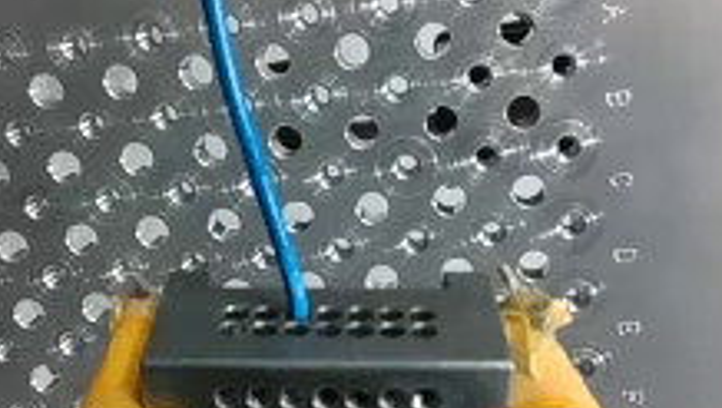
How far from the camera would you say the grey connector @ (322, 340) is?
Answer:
119 mm
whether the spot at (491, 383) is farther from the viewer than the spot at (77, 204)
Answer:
No
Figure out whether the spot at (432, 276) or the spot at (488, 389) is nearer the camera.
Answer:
The spot at (488, 389)
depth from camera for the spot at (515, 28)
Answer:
246 mm
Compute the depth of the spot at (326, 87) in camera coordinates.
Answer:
253 mm
